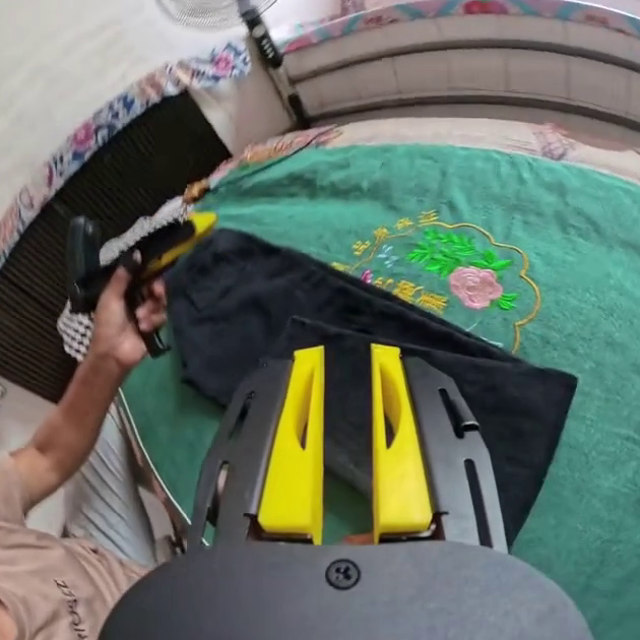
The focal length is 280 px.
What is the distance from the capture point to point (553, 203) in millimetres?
421

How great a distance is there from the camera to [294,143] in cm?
114.1

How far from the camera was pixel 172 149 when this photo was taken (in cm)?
136.1

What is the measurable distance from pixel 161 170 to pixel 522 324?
177.2cm

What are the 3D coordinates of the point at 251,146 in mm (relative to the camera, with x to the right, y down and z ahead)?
(-367, -900, 1342)

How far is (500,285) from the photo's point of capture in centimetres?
39.0

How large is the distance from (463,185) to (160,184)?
1545 mm

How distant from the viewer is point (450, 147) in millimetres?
636

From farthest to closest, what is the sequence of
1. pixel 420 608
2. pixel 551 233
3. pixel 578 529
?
pixel 551 233 > pixel 578 529 > pixel 420 608

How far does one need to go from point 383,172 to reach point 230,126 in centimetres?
144.9

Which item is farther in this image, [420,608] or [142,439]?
[142,439]

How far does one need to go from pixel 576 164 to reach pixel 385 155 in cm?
51.3

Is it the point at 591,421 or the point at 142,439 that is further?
the point at 142,439

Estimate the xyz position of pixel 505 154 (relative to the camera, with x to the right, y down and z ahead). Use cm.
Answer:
(42.9, -41.7, 54.3)

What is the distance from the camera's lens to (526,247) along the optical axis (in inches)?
15.95

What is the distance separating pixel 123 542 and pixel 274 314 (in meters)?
0.710

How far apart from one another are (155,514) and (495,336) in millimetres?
952

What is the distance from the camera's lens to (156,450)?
1.636ft

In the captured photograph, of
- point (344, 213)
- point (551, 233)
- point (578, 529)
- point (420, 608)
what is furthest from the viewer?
point (344, 213)

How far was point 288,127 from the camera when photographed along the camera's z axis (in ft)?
6.371

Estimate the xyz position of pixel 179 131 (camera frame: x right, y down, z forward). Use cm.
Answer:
(-80.2, -107.1, 134.1)

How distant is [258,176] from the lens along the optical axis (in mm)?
1058
